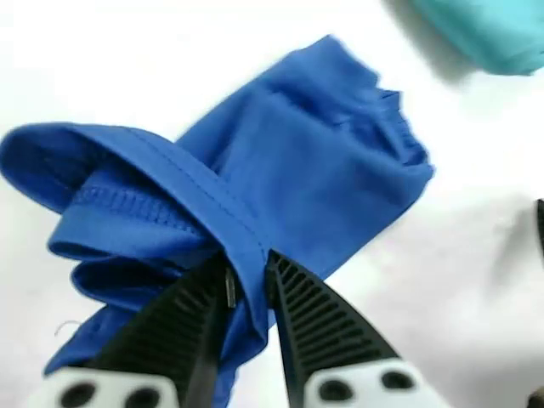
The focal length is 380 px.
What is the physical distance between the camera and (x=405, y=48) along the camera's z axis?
0.212m

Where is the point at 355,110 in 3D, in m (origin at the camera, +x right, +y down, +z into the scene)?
(0.045, -0.050, 0.206)

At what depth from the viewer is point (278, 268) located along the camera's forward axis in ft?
0.396

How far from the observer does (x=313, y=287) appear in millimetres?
107

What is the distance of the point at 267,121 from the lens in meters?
0.205

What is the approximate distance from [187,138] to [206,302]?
13.0 centimetres

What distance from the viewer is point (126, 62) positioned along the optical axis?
217 millimetres

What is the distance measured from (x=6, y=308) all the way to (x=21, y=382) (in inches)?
2.03

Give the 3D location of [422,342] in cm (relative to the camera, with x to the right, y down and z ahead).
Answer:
(9.4, 8.7, 24.0)

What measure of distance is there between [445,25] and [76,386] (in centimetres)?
22.2

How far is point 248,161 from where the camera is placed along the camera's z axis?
0.677 ft

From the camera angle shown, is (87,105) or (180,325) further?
(87,105)

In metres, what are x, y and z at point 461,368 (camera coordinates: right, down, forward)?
(0.120, 0.103, 0.242)

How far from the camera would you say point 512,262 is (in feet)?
0.753

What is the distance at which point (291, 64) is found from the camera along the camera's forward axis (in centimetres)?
20.1

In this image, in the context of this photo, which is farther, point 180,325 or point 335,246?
point 335,246

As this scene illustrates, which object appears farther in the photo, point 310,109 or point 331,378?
point 310,109

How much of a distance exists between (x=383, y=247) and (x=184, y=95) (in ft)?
0.481

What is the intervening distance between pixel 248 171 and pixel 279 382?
0.459 feet

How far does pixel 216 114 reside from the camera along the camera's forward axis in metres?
0.210
